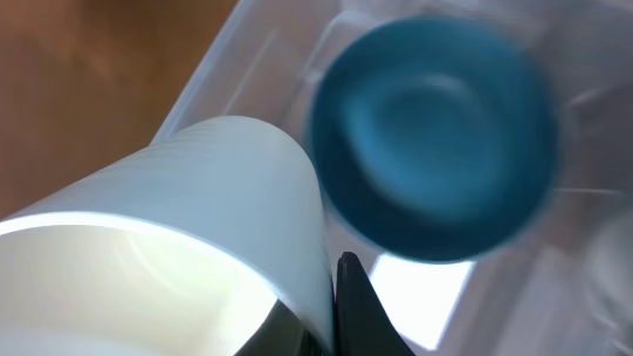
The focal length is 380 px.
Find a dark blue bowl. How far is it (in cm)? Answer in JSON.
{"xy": [434, 123], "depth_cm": 31.6}
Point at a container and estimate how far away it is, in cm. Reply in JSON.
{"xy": [613, 41], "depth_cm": 24.4}
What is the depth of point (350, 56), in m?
0.273
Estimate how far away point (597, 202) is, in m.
0.324
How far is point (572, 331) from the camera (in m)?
0.306
